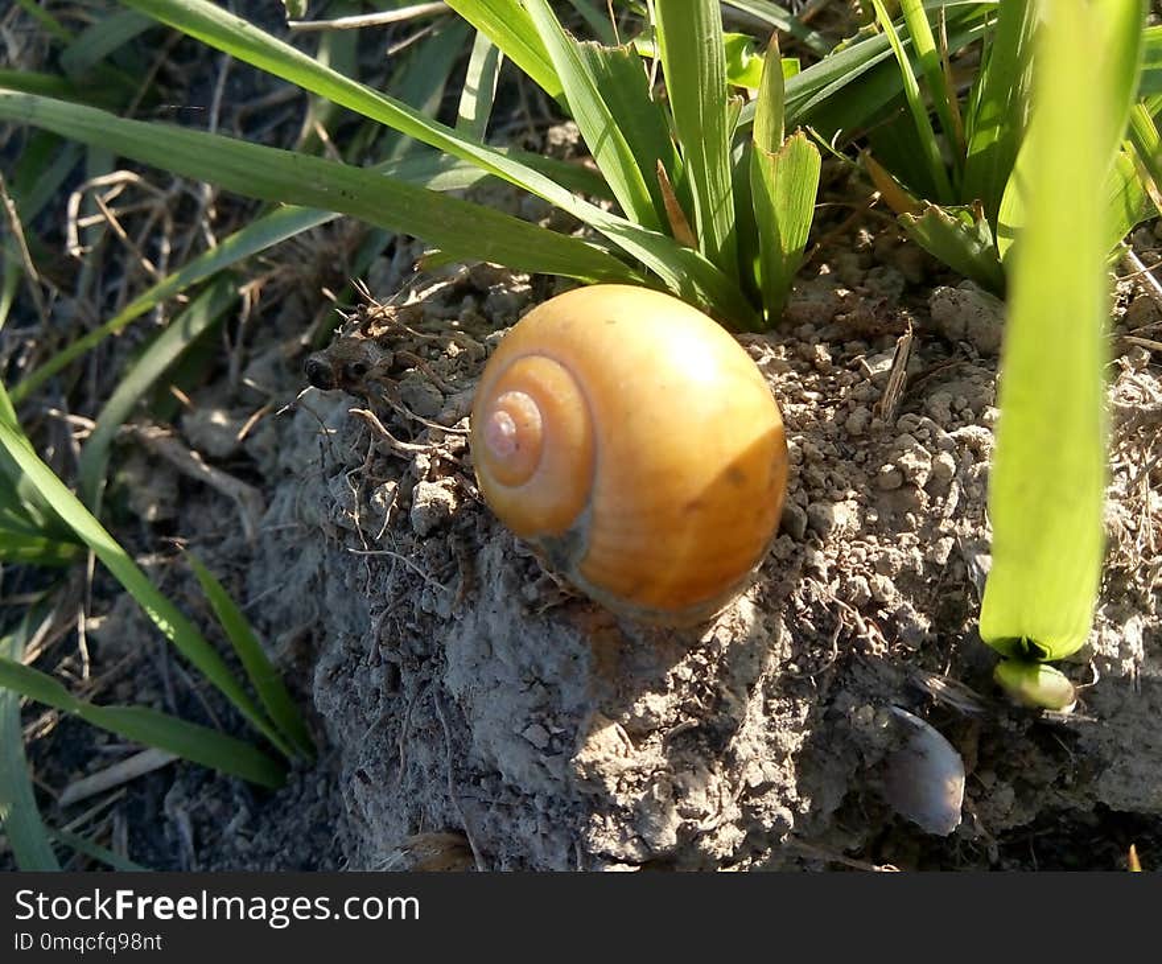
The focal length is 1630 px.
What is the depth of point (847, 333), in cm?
14.2
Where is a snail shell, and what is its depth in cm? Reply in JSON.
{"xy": [633, 449], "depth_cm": 11.9}
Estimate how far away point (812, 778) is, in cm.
13.6
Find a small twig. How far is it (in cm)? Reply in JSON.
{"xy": [205, 474], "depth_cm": 17.5}
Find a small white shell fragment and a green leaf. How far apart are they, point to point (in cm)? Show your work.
Small white shell fragment: at (923, 777), depth ≈ 13.2 cm
Green leaf: at (148, 377), depth ≈ 17.6 cm
Difference across the image ≈ 8.2 cm
Depth difference = 17.6 - 13.2 = 4.4 cm
Total distance = √(difference across the image² + depth difference²) = √(8.2² + 4.4²) = 9.3 cm
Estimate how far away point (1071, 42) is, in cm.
9.4
